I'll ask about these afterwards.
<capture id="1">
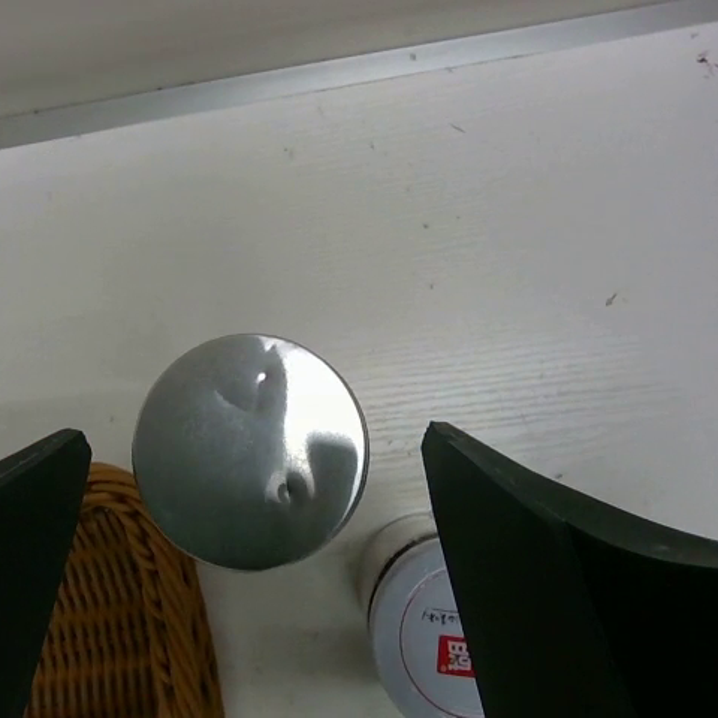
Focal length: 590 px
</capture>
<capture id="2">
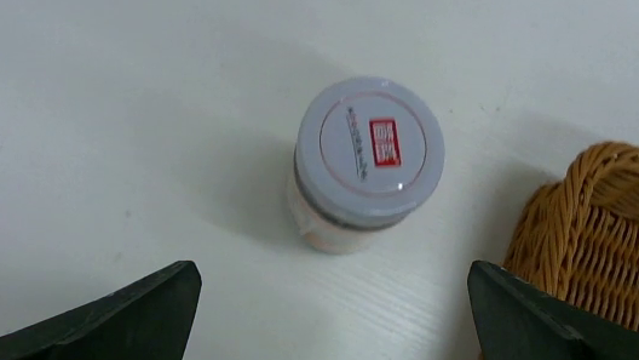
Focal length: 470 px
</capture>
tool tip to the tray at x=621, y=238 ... 0.24 m.
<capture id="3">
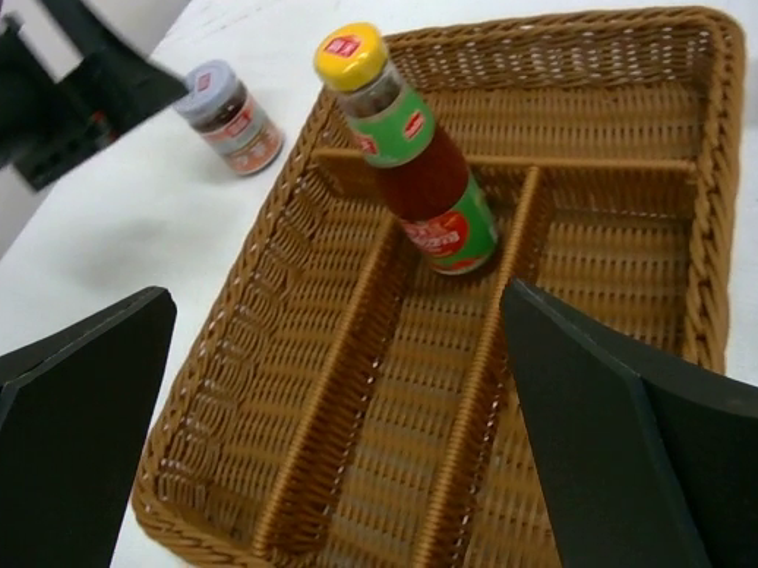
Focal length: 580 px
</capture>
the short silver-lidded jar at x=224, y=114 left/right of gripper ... Left.
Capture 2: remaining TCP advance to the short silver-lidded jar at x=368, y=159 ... 0.06 m.
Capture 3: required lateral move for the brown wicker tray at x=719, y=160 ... Right.
